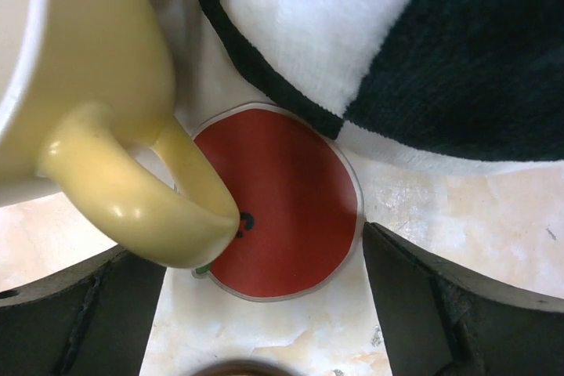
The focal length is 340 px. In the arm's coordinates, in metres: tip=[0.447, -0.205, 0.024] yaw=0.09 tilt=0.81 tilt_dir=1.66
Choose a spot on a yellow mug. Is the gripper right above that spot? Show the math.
Yellow mug: at (52, 90)
Where the gripper would land: (264, 230)
Error right in the picture ≈ -0.032 m
Error up in the picture ≈ 0.041 m
Picture right, in the arm's axes = (cos(yaw), sin(yaw)) = (cos(0.09), sin(0.09)) = (0.996, 0.090)
Picture up, in the arm's axes = (-sin(yaw), cos(yaw)) = (-0.090, 0.996)
Move = error right * picture right + error up * picture up = -0.032 * (0.996, 0.090) + 0.041 * (-0.090, 0.996) = (-0.036, 0.038) m
Target = tip + move = (0.447, -0.205) + (-0.036, 0.038) = (0.411, -0.167) m
Length of the move = sqrt((-0.036)^2 + 0.038^2) = 0.052 m
Lined up (within 0.02 m)? 0.052 >= 0.02, so no
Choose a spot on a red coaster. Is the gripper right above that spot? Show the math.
Red coaster: at (285, 172)
Where the gripper would land: (264, 230)
Error right in the picture ≈ 0.009 m
Error up in the picture ≈ 0.026 m
Picture right, in the arm's axes = (cos(yaw), sin(yaw)) = (cos(0.09), sin(0.09)) = (0.996, 0.090)
Picture up, in the arm's axes = (-sin(yaw), cos(yaw)) = (-0.090, 0.996)
Move = error right * picture right + error up * picture up = 0.009 * (0.996, 0.090) + 0.026 * (-0.090, 0.996) = (0.007, 0.027) m
Target = tip + move = (0.447, -0.205) + (0.007, 0.027) = (0.454, -0.178) m
Length of the move = sqrt(0.007^2 + 0.027^2) = 0.028 m
Lined up (within 0.02 m)? 0.028 >= 0.02, so no
